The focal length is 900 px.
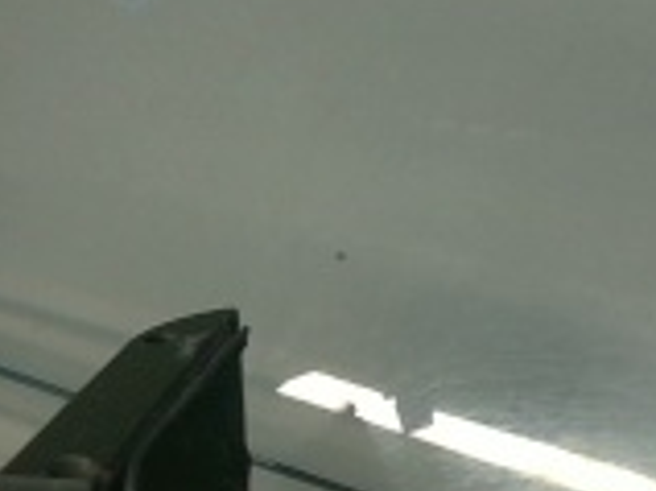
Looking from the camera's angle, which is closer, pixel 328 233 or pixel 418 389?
pixel 418 389

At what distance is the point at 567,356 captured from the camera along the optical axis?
0.095 metres

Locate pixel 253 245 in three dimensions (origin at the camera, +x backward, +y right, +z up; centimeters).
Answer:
(-13.4, -1.0, 0.0)

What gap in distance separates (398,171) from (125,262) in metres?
0.049

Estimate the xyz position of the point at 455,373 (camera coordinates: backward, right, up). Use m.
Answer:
(-0.101, 0.015, -0.015)

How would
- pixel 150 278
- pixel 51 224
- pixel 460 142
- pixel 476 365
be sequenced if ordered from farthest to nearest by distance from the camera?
1. pixel 51 224
2. pixel 150 278
3. pixel 460 142
4. pixel 476 365

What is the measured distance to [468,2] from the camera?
5.53 inches

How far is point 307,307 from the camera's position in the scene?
4.77 inches

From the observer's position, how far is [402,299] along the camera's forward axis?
0.370 ft

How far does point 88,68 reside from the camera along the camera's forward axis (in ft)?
0.582

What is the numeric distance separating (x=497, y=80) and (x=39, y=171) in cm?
9.1

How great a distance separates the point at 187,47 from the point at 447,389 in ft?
0.300

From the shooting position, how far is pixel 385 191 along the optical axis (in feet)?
0.409

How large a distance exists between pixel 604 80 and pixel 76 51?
108 mm

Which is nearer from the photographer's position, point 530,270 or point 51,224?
point 530,270

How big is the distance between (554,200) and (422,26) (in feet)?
0.143

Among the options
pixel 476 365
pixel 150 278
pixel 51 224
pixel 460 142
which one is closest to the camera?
pixel 476 365

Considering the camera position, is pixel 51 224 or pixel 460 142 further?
pixel 51 224

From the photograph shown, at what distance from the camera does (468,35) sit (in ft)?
0.435

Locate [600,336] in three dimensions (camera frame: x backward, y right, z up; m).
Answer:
(-0.094, 0.030, -0.010)

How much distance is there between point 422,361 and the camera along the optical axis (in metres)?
0.105

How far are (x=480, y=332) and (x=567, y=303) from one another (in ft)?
0.035

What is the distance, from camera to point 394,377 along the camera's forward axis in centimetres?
10.6
